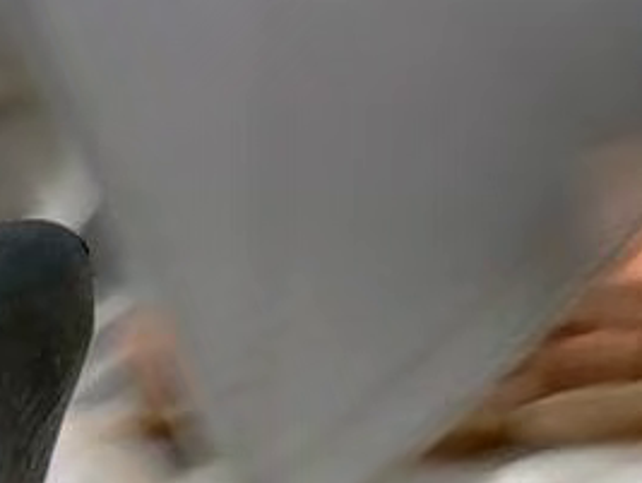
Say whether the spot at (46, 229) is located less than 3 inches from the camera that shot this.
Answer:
No.
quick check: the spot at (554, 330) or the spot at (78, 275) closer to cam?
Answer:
The spot at (78, 275).
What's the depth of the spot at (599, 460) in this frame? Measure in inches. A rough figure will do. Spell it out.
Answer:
Thirty-three inches.
